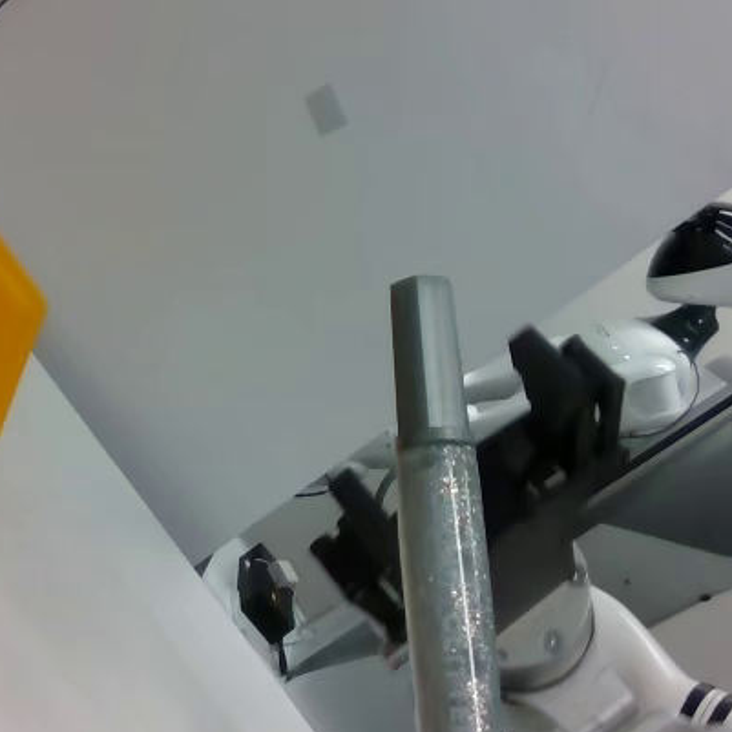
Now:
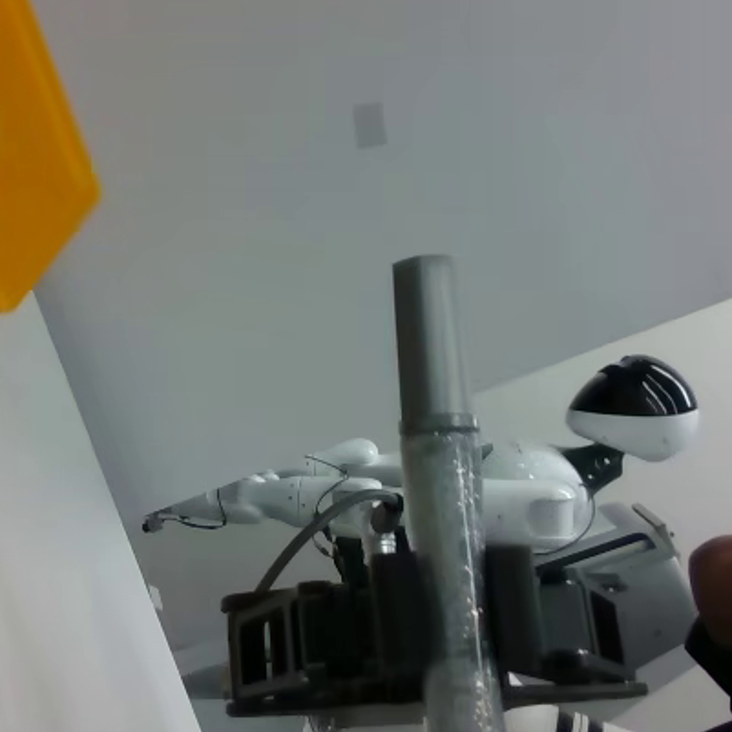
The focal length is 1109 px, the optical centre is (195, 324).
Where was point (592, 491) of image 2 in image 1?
[692, 355]
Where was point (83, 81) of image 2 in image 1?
[34, 148]
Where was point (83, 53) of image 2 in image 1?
[26, 122]
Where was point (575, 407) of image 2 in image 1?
[653, 275]
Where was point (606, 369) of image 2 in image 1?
[676, 229]
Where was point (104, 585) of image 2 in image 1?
[187, 644]
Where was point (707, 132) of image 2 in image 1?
[670, 17]
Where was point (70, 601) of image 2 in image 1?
[150, 681]
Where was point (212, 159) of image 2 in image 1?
[181, 188]
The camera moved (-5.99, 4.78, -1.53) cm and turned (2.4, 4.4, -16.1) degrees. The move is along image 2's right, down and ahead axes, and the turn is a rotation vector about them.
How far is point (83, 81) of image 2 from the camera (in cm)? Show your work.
Same point in image 1: (34, 148)
Lens distortion: small
Without the rotation = (34, 148) rotated by (-2.4, -4.4, 16.1) degrees = (-2, 143)
Parallax in x = -2 - 83 = -85 px
Pixels from centre = -2 - 195 = -197 px
Depth = (focal length * move right - pixels from centre * move ahead) / parallax = (1109 * (-5.99) - (-197) * (-1.53)) / (-85) = (-6642.91 - 301.41) / (-85) = -6944.32 / (-85) = 81.7 cm
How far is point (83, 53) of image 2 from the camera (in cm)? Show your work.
Same point in image 1: (26, 122)
Lens distortion: small
Without the rotation = (26, 122) rotated by (-2.4, -4.4, 16.1) degrees = (-3, 116)
Parallax in x = -3 - 83 = -86 px
Pixels from centre = -3 - 195 = -198 px
Depth = (focal length * move right - pixels from centre * move ahead) / parallax = (1109 * (-5.99) - (-198) * (-1.53)) / (-86) = (-6642.91 - 302.94) / (-86) = -6945.85 / (-86) = 80.8 cm
